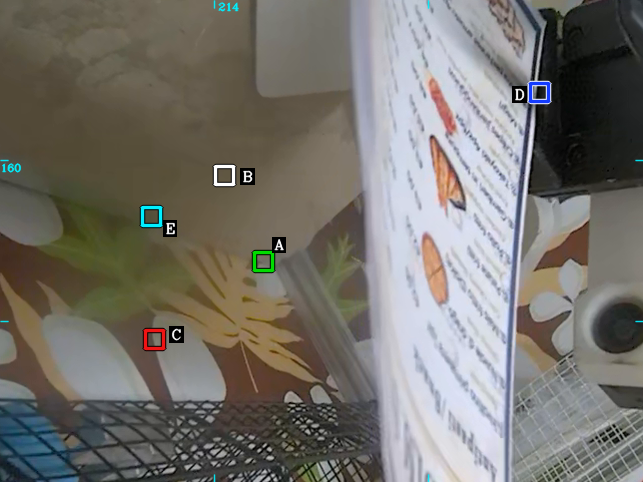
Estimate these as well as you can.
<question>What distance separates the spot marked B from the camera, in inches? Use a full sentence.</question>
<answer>The spot marked B is at a depth of 26.6 inches.</answer>
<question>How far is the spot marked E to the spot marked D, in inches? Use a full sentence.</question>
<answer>The segment joining the spot marked E and the spot marked D has a length of 19.1 inches.</answer>
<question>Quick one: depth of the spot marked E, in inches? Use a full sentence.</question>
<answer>From the lens, the spot marked E is about 26.4 inches away.</answer>
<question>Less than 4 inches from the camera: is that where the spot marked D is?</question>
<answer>No.</answer>
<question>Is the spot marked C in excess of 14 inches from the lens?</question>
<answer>Yes.</answer>
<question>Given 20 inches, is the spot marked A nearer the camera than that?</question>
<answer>No.</answer>
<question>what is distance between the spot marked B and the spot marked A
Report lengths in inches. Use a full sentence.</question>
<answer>The spot marked A lies at a distance from the spot marked B of about 7.6 inches.</answer>
